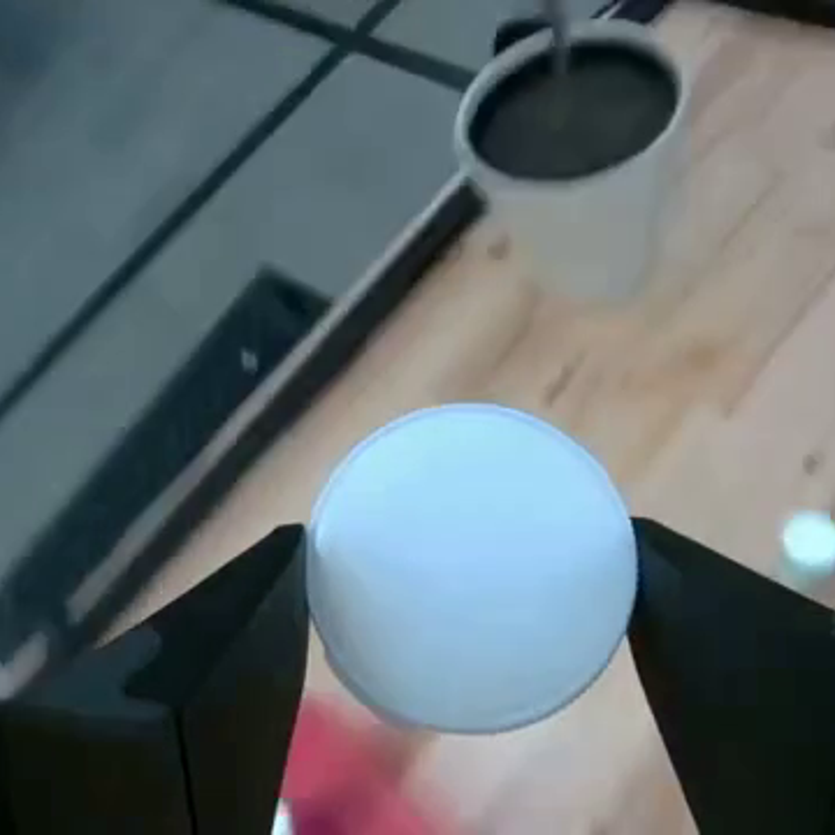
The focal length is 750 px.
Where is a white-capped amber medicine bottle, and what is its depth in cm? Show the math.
Pixel: (472, 569)
Edge pixels: (472, 404), (472, 734)
Apparent size = 734 - 404 = 330 px
Physical size ~ 4.4 cm
Distance = focal length * physical size / apparent size = 750 * 4.4 / 330 = 10.0 cm
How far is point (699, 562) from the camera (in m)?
0.09
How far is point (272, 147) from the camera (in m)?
1.92
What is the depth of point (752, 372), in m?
0.47
